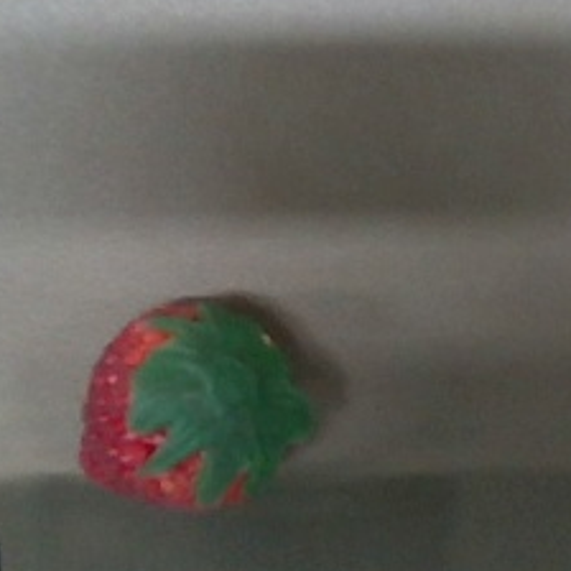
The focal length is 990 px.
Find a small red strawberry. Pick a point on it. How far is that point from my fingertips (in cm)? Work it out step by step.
Where the fingertips would meet: pixel (295, 560), depth ≈ 16.4 cm
Small red strawberry: pixel (192, 406), depth ≈ 14.3 cm
Forward = object depth - fingertip depth = 14.3 - 16.4 = -2.1 cm
Right of the fingertips ≈ -1.4 cm
Down from the fingertips ≈ -3.0 cm
Straight-line distance = √(forward² + right² + down²) = √((-2.1)² + (-1.4)² + (-3.0)²) = 3.9 cm
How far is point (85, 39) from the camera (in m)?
0.150
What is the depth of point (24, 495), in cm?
16.7
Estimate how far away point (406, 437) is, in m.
0.166
